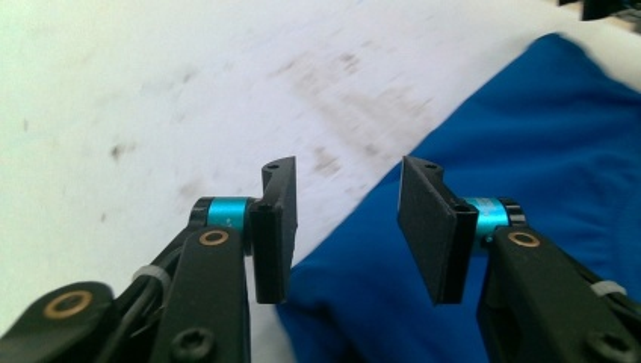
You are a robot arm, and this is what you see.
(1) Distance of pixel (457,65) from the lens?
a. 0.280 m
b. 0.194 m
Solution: a
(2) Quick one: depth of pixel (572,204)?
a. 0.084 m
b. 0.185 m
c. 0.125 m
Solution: b
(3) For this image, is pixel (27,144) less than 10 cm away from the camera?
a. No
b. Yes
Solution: a
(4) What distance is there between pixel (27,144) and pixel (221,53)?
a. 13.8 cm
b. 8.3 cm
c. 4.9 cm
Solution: a
